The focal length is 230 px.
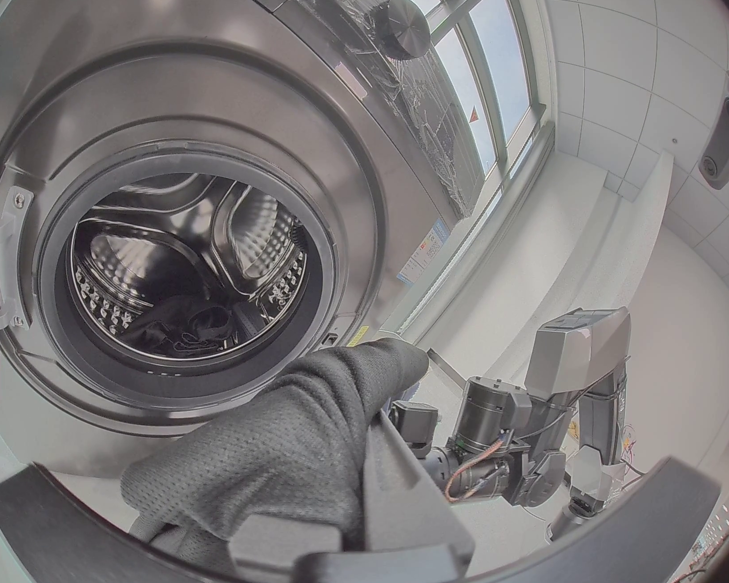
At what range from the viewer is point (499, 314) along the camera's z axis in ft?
6.84

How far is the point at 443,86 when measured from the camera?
19.4 cm

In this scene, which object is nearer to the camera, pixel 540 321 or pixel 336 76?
pixel 336 76

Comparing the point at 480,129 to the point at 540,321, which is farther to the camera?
the point at 540,321

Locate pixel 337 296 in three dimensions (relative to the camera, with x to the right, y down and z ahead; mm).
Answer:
(-36, 7, 307)

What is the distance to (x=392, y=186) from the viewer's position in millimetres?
242

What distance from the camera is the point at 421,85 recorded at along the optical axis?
0.18 m

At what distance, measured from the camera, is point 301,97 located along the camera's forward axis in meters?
0.14

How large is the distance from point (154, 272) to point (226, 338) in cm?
24.7

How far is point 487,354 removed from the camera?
6.893 feet

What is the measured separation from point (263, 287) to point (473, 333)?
2.15 m

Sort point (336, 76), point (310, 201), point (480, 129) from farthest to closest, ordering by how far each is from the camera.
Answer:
point (480, 129)
point (310, 201)
point (336, 76)

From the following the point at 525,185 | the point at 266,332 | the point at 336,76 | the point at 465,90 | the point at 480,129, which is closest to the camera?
the point at 336,76

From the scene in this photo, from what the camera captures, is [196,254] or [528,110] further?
[528,110]

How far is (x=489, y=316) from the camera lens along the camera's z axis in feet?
6.97

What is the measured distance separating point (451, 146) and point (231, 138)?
249 mm

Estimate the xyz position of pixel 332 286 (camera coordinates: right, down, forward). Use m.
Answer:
(-0.039, -0.007, 0.281)

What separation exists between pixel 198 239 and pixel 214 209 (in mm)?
70

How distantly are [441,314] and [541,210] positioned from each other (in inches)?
58.95

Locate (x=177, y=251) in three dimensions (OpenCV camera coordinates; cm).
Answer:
(-37.5, -7.8, 37.5)

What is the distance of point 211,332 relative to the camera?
32.6 centimetres

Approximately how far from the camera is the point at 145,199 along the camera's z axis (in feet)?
0.93

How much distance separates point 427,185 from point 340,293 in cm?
18.2
